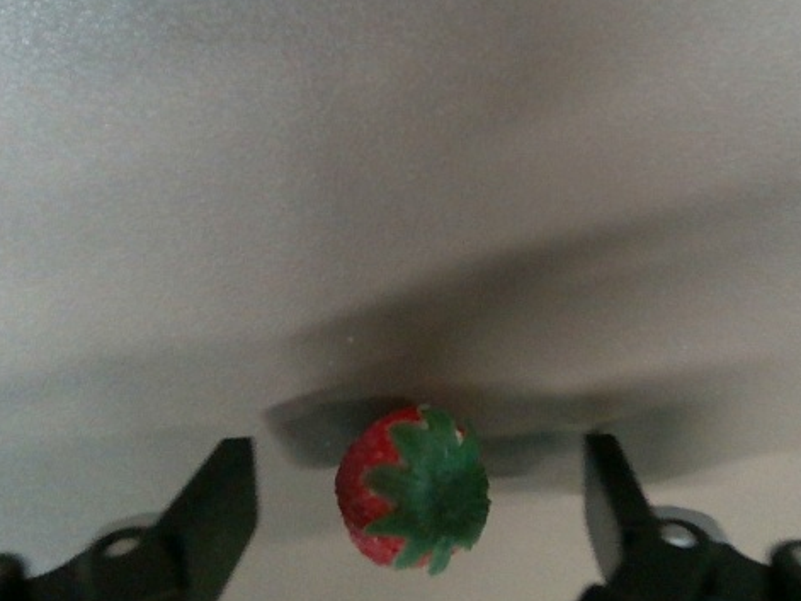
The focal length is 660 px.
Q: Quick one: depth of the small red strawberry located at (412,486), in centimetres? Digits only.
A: 13.2
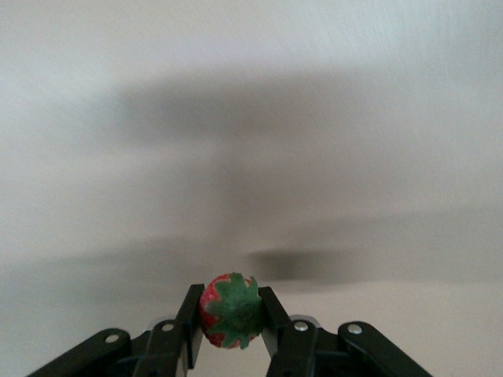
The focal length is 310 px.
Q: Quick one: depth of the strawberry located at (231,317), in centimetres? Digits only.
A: 13.3
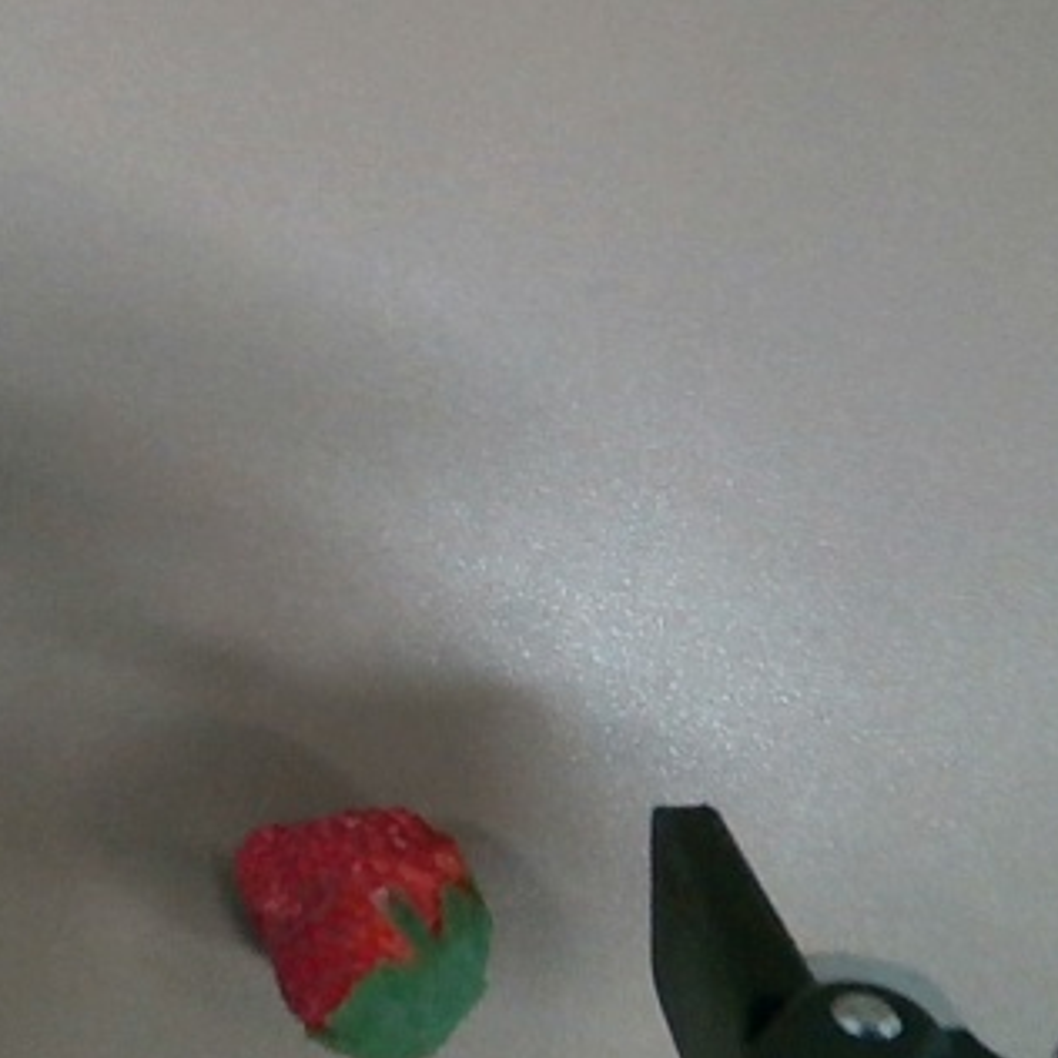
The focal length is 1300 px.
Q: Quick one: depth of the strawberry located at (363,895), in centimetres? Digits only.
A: 17.1
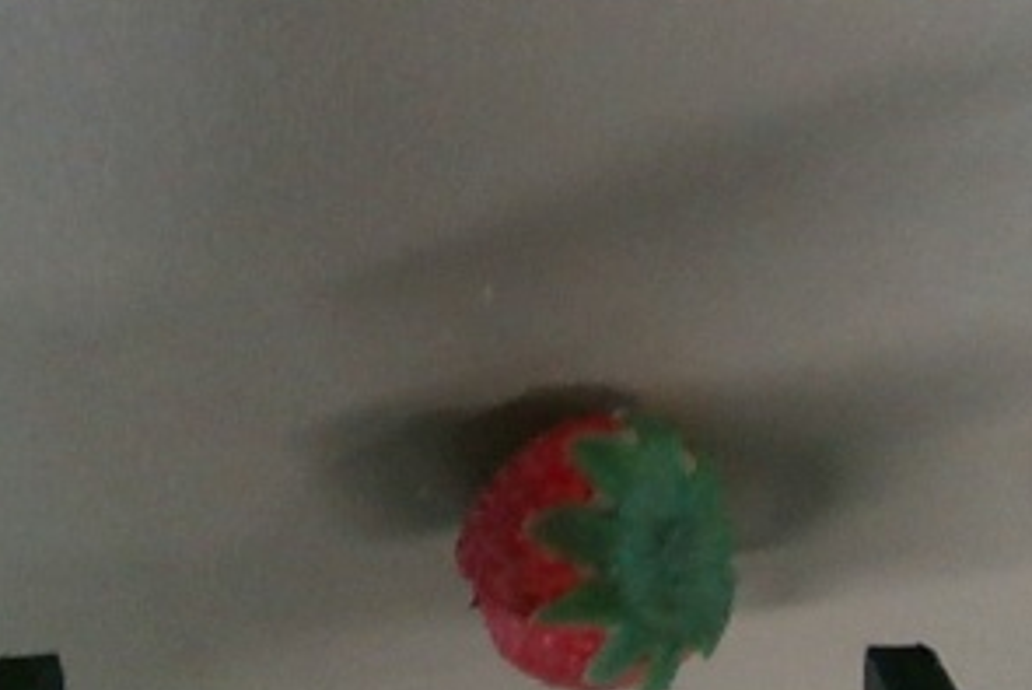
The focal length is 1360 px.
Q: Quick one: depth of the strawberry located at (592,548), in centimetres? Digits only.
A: 15.4
